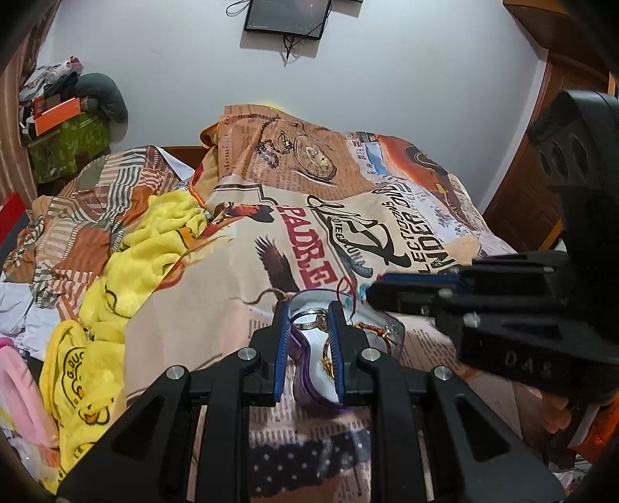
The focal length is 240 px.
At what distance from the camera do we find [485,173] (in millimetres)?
1658

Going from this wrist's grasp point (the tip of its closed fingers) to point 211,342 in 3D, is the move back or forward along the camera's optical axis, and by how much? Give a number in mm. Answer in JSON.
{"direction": "forward", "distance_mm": 35}

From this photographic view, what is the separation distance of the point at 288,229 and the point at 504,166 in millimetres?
2358

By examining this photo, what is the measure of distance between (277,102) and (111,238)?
1.123m

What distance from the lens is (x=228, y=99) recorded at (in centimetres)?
109.0

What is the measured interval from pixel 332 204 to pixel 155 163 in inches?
26.38

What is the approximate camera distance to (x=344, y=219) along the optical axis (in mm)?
320

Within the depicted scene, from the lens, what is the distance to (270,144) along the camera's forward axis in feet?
1.536

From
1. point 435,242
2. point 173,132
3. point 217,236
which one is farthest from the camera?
point 173,132

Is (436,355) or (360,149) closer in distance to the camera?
(436,355)

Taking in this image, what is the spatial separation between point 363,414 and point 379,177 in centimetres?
57.5

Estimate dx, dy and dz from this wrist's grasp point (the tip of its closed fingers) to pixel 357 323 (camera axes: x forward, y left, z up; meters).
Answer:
(0.060, -0.039, -0.027)

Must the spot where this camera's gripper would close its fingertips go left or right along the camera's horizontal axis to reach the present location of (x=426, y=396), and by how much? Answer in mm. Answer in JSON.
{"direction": "right", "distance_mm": 39}

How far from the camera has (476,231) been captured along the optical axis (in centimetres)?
41.7

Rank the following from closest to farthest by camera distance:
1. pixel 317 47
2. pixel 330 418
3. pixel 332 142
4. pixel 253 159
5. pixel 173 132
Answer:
pixel 330 418, pixel 253 159, pixel 332 142, pixel 317 47, pixel 173 132

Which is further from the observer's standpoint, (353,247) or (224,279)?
(353,247)

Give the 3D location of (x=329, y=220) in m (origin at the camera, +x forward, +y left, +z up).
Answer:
(0.303, -0.024, 0.037)

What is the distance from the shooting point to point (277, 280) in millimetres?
219

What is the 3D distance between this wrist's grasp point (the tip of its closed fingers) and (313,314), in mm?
64

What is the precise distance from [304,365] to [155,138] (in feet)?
5.166

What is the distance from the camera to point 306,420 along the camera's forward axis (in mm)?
139

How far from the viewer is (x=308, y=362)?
144 mm

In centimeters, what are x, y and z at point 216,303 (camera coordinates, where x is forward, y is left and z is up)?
(18.7, 8.0, -4.6)

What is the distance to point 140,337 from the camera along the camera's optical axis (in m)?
0.174

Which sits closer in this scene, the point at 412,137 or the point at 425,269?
the point at 425,269

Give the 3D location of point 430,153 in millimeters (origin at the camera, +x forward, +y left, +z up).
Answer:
(1506, -895, 716)

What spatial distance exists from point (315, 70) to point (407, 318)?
1.345 metres
